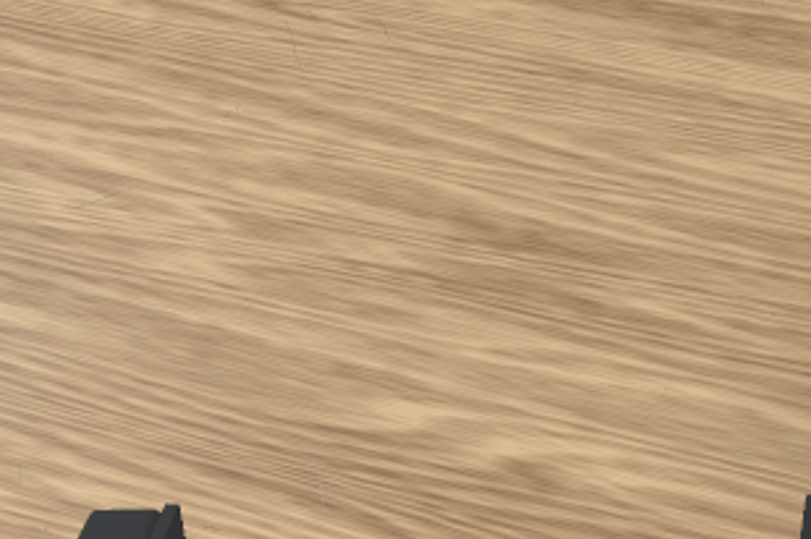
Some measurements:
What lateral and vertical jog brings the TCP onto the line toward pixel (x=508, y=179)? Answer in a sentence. Move 0.3 centimetres to the right and 0.9 centimetres up to align with pixel (x=508, y=179).
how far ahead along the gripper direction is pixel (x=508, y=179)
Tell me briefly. Pixel (x=508, y=179): 12.8 centimetres.
